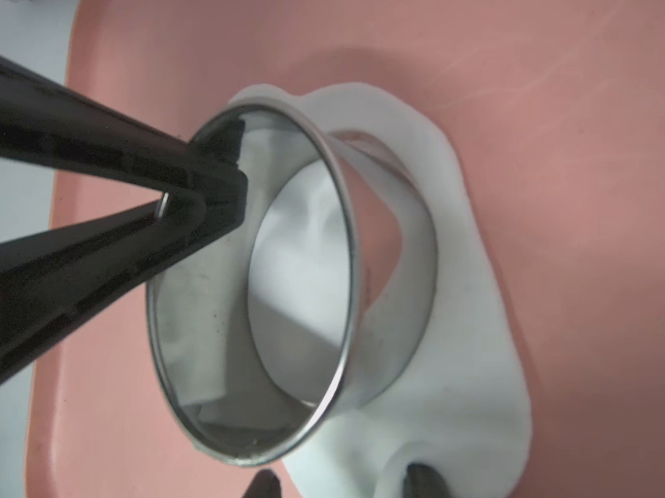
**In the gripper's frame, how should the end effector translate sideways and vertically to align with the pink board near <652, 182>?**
0.055 m right and 0.065 m up.

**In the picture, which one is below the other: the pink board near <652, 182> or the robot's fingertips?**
The robot's fingertips.

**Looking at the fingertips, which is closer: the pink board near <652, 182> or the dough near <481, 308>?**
The dough.

